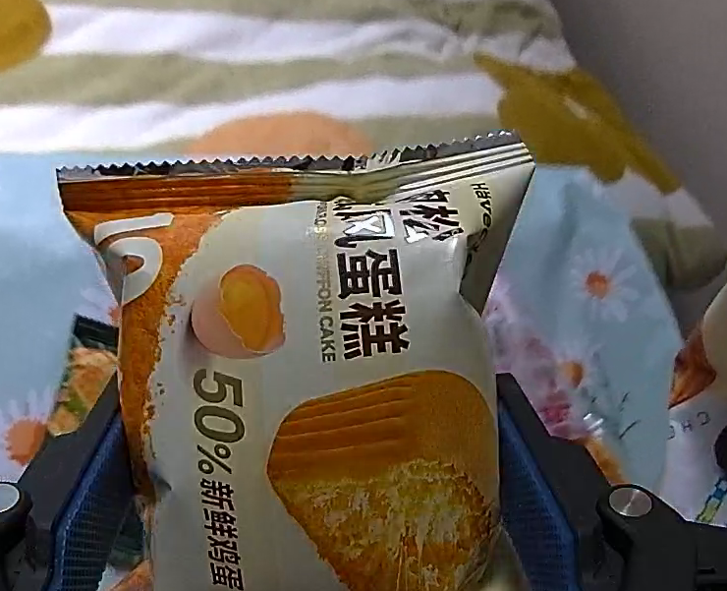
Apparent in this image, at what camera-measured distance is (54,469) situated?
0.267 ft

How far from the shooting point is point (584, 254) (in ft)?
1.257

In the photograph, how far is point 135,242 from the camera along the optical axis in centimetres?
10.1

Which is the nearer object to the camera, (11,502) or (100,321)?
(11,502)

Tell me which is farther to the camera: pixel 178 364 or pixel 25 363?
pixel 25 363

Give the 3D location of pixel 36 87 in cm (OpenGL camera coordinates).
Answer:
(-30.7, 19.1, -48.6)

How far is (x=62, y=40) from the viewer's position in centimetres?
51.7

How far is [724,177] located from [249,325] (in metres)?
0.828

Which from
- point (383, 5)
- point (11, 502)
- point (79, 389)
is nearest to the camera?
point (11, 502)

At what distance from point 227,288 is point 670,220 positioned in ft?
2.005

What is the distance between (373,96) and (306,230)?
0.532 meters

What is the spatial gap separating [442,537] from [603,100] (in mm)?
739

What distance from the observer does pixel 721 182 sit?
28.59 inches

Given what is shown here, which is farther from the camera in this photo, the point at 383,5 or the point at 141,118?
the point at 383,5

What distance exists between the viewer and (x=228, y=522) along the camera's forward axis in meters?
0.091

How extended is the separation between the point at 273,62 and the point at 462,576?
59.6cm

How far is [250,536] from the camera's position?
9.1cm

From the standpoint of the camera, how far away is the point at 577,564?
0.073 metres

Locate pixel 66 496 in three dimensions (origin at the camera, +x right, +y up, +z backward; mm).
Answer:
(-41, -30, -76)

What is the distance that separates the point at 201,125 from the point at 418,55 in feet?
0.937

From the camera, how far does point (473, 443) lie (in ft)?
0.312

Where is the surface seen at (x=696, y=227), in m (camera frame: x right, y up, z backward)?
(0.370, 0.065, -0.597)

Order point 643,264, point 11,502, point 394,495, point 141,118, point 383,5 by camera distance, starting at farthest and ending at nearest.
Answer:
1. point 383,5
2. point 141,118
3. point 643,264
4. point 394,495
5. point 11,502
